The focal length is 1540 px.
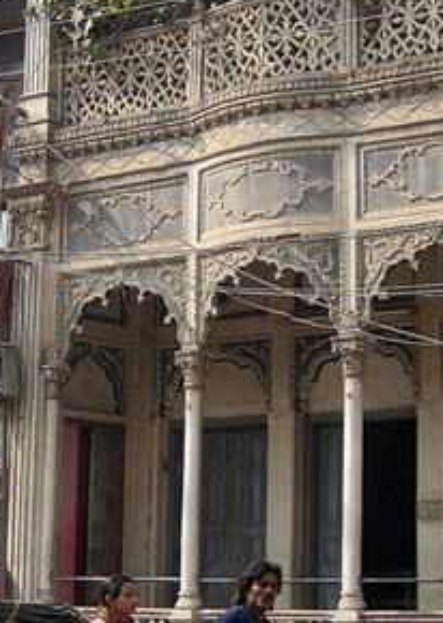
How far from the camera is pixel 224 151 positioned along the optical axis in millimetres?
13634

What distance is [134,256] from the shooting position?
1434 centimetres

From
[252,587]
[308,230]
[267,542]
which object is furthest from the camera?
[267,542]

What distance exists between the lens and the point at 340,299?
12.9 meters

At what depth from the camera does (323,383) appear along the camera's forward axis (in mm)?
15572

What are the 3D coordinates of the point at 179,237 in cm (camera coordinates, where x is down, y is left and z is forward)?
(-68, 38, 1404)

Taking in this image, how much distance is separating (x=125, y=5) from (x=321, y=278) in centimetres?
353

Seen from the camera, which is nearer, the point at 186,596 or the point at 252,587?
the point at 252,587

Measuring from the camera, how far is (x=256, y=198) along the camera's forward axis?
13.3 m

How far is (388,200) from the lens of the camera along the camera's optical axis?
12.8 metres

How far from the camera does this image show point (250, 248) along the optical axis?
13.3m

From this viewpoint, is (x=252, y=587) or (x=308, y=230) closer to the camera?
(x=252, y=587)

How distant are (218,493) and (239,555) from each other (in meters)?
0.72

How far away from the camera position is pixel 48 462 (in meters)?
14.8

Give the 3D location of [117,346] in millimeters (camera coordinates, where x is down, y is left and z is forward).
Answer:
(371, 1094, 16349)

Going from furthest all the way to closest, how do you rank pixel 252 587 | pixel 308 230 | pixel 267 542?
pixel 267 542 → pixel 308 230 → pixel 252 587

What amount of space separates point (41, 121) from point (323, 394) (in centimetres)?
391

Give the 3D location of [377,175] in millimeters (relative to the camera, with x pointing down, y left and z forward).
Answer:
(-1153, -1315, 12917)

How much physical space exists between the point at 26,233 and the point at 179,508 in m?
3.42

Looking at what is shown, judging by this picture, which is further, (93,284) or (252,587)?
(93,284)

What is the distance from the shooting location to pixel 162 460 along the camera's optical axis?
16.5 meters

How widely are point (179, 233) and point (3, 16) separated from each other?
483 cm

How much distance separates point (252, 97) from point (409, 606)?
5104 millimetres
